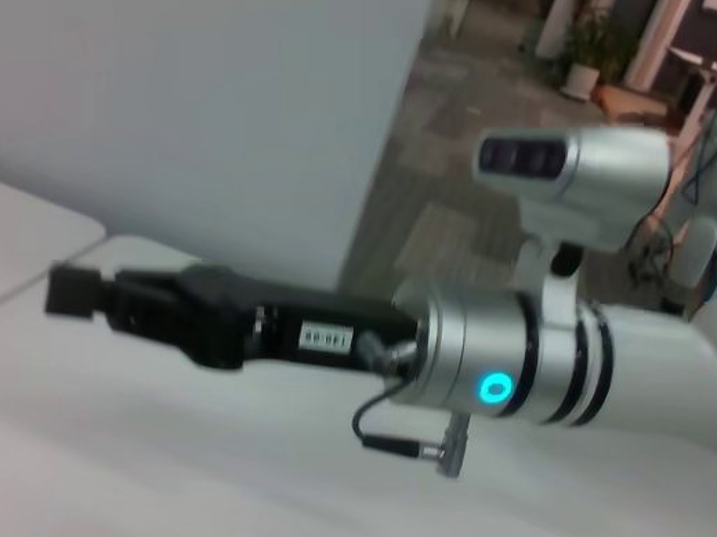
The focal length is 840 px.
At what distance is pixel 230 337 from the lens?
14.37 inches

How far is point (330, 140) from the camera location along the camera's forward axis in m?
0.709

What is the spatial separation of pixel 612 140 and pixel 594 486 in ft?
1.032

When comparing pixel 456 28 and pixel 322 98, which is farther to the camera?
pixel 456 28

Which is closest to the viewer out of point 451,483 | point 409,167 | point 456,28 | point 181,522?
point 181,522

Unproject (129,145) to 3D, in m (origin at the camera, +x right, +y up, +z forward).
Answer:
(-0.205, 0.110, 0.752)

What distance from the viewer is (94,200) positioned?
2.553ft

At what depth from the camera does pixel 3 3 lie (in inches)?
28.71

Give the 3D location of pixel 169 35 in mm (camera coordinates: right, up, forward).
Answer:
(-159, 196, 707)

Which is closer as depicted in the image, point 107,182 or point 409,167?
point 107,182

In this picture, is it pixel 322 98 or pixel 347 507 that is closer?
pixel 347 507

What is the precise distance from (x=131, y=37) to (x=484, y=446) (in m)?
0.443

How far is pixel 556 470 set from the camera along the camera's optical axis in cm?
59.9

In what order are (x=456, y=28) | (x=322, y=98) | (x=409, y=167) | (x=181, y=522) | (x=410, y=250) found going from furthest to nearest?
(x=456, y=28), (x=409, y=167), (x=410, y=250), (x=322, y=98), (x=181, y=522)

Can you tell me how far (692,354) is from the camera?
0.396m

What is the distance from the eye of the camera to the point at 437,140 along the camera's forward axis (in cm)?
432.3

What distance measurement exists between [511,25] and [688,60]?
5.040 feet

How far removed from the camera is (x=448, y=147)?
4.269 metres

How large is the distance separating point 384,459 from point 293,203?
0.888 feet

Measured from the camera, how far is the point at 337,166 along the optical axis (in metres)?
0.716

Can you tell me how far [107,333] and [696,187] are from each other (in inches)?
64.41

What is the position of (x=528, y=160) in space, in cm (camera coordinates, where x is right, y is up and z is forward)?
(7.4, 4.7, 37.5)

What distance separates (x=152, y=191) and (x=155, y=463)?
34.3 centimetres
